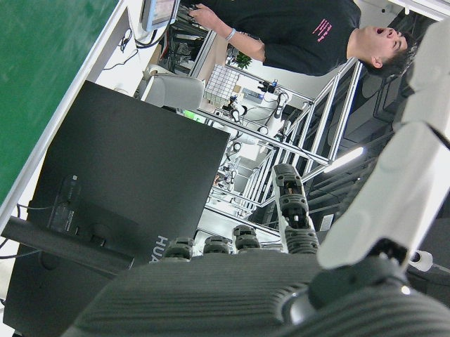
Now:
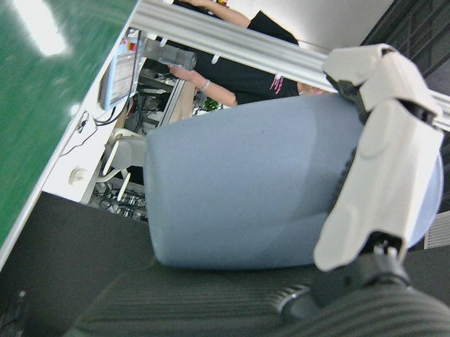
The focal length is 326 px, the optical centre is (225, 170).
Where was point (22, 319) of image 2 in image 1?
[73, 201]
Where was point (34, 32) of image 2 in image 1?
out of view
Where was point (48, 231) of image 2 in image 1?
[100, 120]
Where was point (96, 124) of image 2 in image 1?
[137, 46]
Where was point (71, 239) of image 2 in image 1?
[120, 129]
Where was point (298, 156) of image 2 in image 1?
out of view
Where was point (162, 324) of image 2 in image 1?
on the gripper
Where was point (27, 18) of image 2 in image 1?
out of view
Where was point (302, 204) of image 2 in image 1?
out of view
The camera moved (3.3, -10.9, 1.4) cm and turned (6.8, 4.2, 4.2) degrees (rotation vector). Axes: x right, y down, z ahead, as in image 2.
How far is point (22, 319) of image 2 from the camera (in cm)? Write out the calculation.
Same point in image 1: (73, 201)
Lens distortion: small
With the camera's turn undone = (73, 201) rotated by (-6.8, -4.2, -4.2) degrees = (44, 255)
Shift in y = 255 - 319 = -64 px
Pixels from centre = 255 - 170 = 85 px
Depth = (focal length * move down - pixels from centre * move ahead) / shift = (326 * (-10.9) - 85 * 1.4) / (-64) = (-3553.4 - 119) / (-64) = -3672.4 / (-64) = 57.4 cm
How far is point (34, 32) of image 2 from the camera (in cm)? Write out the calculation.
Same point in image 1: out of view, so can't triangulate
Depth ≈ 20.0 cm
